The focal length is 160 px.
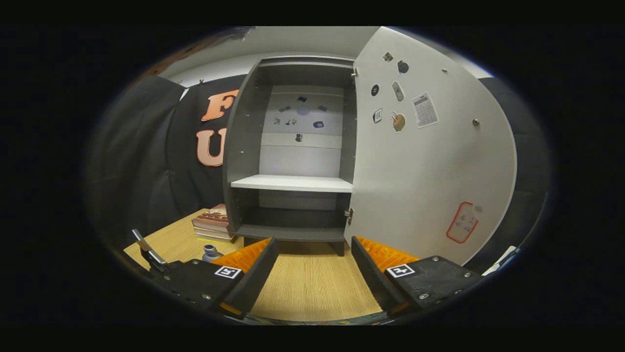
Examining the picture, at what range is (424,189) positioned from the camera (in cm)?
16.3

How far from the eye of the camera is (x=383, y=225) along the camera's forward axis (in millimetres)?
268

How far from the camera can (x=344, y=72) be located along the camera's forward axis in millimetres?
532

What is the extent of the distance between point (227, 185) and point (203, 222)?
267 mm

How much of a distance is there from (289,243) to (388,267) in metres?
0.62

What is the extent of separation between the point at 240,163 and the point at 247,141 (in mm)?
108

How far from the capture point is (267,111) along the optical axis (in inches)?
28.47

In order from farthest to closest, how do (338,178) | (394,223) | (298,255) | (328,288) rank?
(338,178)
(298,255)
(328,288)
(394,223)

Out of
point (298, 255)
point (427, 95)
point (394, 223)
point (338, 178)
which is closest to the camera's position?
point (427, 95)

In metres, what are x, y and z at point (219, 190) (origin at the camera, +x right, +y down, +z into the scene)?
(-0.671, 0.089, 0.964)

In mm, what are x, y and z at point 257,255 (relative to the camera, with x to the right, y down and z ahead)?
(-46, 70, 105)

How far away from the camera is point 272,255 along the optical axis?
0.401 ft

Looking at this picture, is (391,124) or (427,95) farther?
(391,124)

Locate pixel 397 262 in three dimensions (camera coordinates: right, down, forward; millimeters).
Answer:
(60, 66, 83)

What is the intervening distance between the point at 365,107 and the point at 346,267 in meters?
0.60

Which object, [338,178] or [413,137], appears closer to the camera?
[413,137]

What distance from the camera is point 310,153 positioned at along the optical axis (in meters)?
0.76

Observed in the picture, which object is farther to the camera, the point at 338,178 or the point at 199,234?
the point at 338,178

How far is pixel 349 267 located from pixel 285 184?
1.344 feet

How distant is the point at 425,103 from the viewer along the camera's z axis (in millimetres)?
142

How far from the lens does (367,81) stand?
0.34 metres

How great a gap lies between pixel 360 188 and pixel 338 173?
364 millimetres

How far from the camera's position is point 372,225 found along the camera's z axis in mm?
321
